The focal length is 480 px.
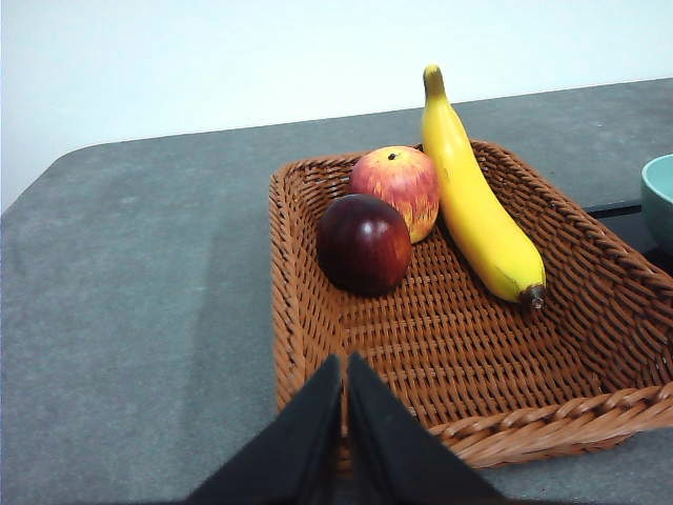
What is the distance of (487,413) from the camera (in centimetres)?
24.5

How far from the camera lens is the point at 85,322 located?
1.111ft

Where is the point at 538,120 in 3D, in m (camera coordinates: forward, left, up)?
(0.625, -0.253, 0.173)

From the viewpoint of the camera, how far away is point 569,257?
0.290 metres

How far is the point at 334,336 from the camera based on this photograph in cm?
28.7

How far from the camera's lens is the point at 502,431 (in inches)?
7.02

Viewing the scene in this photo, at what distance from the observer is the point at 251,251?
0.401 meters

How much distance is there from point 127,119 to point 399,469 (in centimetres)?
69.5

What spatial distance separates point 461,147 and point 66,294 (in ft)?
1.063

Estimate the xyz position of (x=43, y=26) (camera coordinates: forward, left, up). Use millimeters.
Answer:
(583, 368, 277)

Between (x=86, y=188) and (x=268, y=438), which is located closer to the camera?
(x=268, y=438)

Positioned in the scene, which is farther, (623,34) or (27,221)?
(623,34)

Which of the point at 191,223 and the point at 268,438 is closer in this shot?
the point at 268,438

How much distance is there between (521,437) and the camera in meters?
0.176

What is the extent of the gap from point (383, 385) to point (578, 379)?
198mm

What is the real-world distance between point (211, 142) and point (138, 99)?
0.113 metres

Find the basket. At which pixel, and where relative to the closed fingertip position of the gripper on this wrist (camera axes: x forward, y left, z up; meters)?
(317, 317), offset (0.146, 0.016, -0.007)

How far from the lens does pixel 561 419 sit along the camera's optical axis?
0.180 m
